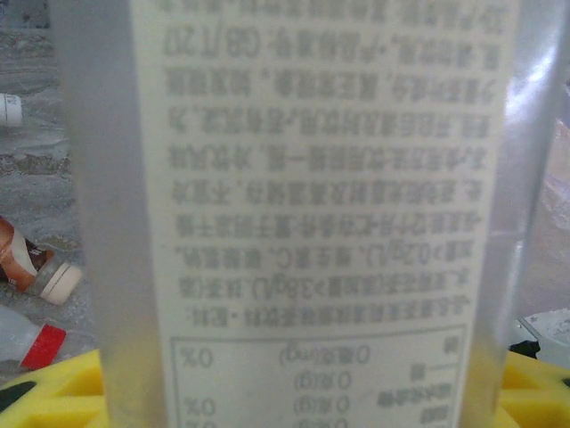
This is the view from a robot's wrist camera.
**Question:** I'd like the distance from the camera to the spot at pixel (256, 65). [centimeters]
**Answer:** 4.0 centimeters

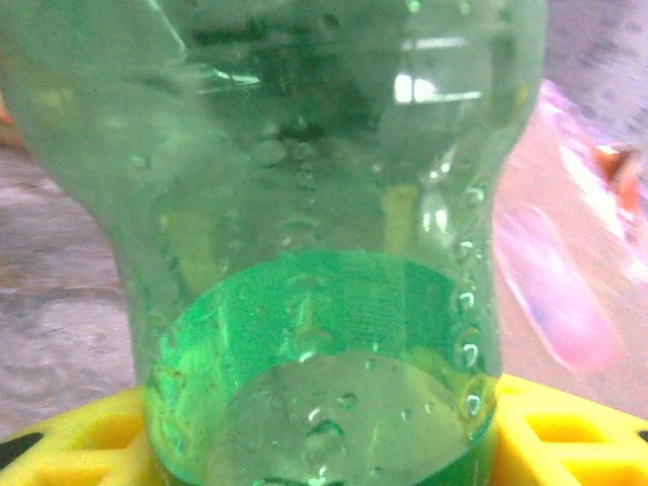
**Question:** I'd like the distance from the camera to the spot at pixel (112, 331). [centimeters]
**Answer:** 30.2 centimeters

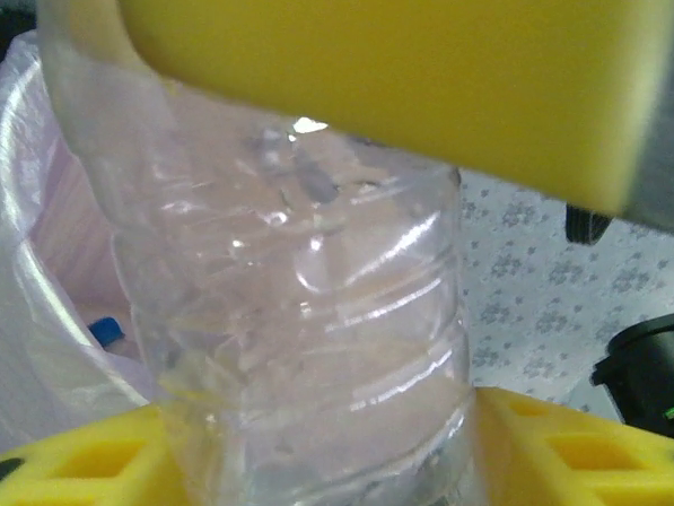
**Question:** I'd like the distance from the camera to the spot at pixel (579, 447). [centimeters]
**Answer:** 7.0 centimeters

